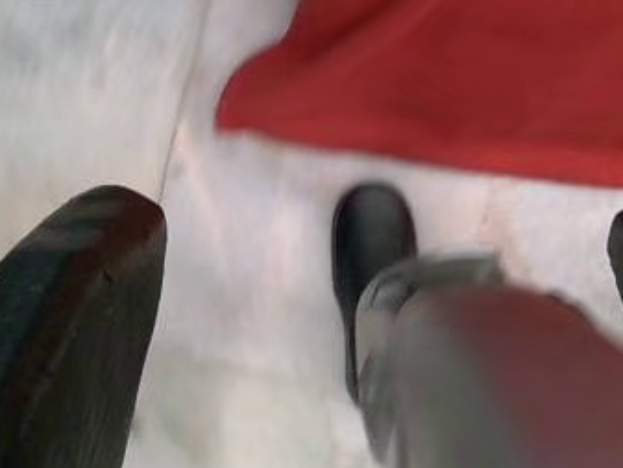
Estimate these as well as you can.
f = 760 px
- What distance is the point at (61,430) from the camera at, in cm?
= 6.8
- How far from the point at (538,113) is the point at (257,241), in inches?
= 9.7
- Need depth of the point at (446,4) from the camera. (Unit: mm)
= 418
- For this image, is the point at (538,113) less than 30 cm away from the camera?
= no
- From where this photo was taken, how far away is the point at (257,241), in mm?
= 628
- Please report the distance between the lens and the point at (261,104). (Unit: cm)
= 55.9
